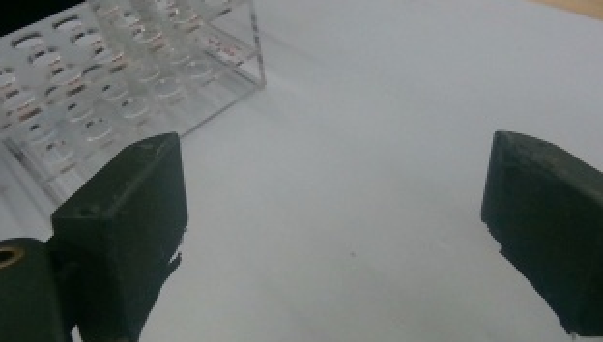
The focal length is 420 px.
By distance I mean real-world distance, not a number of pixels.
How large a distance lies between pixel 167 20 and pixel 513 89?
224 millimetres

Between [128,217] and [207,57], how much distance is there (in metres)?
0.208

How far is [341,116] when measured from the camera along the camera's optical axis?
10.79 inches

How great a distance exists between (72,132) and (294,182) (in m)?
0.129

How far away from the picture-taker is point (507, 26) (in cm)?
32.6

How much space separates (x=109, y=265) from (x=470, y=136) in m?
0.231

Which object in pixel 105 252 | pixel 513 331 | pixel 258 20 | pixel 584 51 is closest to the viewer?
pixel 105 252

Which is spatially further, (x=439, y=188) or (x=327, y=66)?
(x=327, y=66)

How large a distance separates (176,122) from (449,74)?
19.1 cm

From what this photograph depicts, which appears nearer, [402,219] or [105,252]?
[105,252]

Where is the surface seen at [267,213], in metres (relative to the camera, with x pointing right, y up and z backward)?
(-0.018, -0.023, -0.229)

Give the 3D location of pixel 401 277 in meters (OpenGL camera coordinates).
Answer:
(0.047, -0.050, -0.199)

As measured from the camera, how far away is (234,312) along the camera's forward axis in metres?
0.194

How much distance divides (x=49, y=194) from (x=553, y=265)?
0.824ft

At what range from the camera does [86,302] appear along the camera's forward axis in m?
0.072

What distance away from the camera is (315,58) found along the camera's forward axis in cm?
31.7

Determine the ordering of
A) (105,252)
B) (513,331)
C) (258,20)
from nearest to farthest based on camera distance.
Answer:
(105,252)
(513,331)
(258,20)

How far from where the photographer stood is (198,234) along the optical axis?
0.223 metres

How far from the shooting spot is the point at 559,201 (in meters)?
0.078

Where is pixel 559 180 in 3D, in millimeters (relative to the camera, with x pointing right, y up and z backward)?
(48, -2, -77)

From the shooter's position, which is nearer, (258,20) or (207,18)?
(207,18)

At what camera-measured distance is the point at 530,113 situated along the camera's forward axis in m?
0.262

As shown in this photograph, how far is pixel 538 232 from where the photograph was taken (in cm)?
8.4
